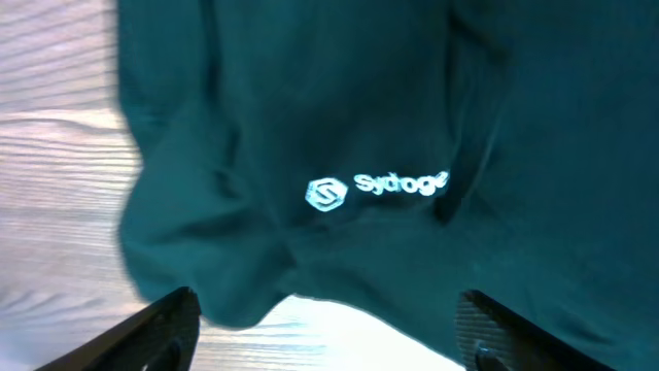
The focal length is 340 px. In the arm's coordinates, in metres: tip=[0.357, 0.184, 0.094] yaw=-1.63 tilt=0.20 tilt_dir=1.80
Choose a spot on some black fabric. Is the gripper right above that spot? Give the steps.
Black fabric: pixel (284, 94)
Where the gripper would land: (360, 172)
Gap right in the picture ~ -0.038 m
Gap up in the picture ~ 0.038 m
Picture right, in the arm's axes = (cos(yaw), sin(yaw)) = (cos(-1.63), sin(-1.63)) = (-0.059, -0.998)
Picture up, in the arm's axes = (-sin(yaw), cos(yaw)) = (0.998, -0.059)
Move = gap right * picture right + gap up * picture up = -0.038 * (-0.059, -0.998) + 0.038 * (0.998, -0.059) = (0.040, 0.036) m
New position = tip + move = (0.357, 0.184) + (0.040, 0.036) = (0.397, 0.220) m
Length of the move = sqrt(0.040**2 + 0.036**2) = 0.054 m
Lined up (within 0.02 m)? 0.054 >= 0.02, so no
